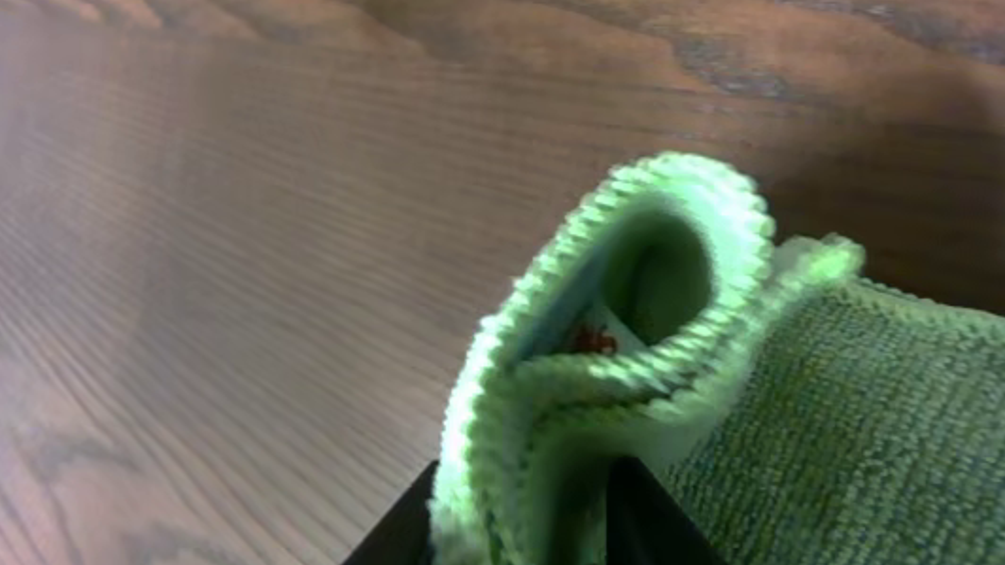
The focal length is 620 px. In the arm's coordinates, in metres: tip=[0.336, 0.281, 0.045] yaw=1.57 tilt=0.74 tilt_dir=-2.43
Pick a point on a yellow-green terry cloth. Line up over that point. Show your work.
Yellow-green terry cloth: pixel (883, 435)
Spot straight below the gripper: (646, 455)
Error right in the image ~ 0.048 m
Error up in the image ~ 0.010 m
Image right, in the arm's axes = (cos(yaw), sin(yaw)) = (cos(1.57), sin(1.57)) = (0.001, 1.000)
Image up, in the arm's axes = (-sin(yaw), cos(yaw)) = (-1.000, 0.001)
Move = error right * image right + error up * image up = 0.048 * (0.001, 1.000) + 0.010 * (-1.000, 0.001) = (-0.010, 0.048) m
Target = tip + move = (0.336, 0.281) + (-0.010, 0.048) = (0.326, 0.329) m
Length of the move = sqrt((-0.010)**2 + 0.048**2) = 0.049 m
Lined up before moving (within 0.02 m)? 0.049 >= 0.02, so no
